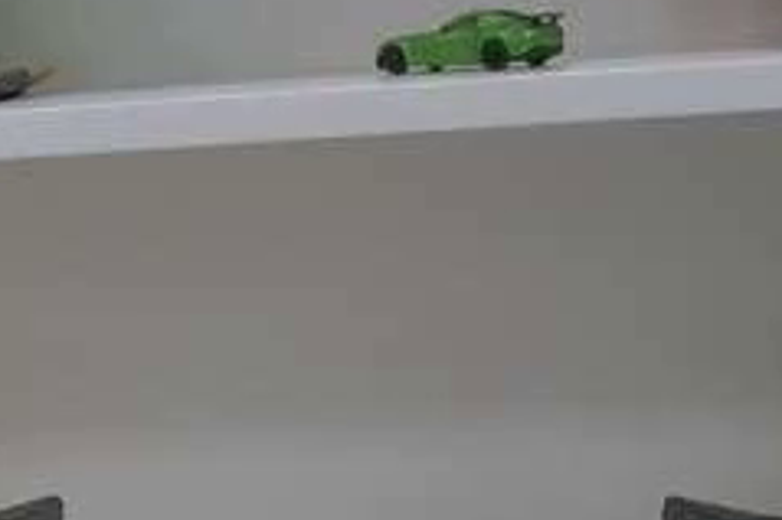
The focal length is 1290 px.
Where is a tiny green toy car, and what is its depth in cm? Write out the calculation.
Location: (495, 37)
Edges: (383, 44), (563, 38)
Size in pixels = sqrt((563 - 383)^2 + (44 - 38)^2) = 180 px
Physical size: about 7.7 cm
Depth = focal length * physical size / size in pixels = 1290 * 7.7 / 180 = 55.2 cm
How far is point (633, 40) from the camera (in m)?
0.695
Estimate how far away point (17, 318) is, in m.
0.743
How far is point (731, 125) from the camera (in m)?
0.695
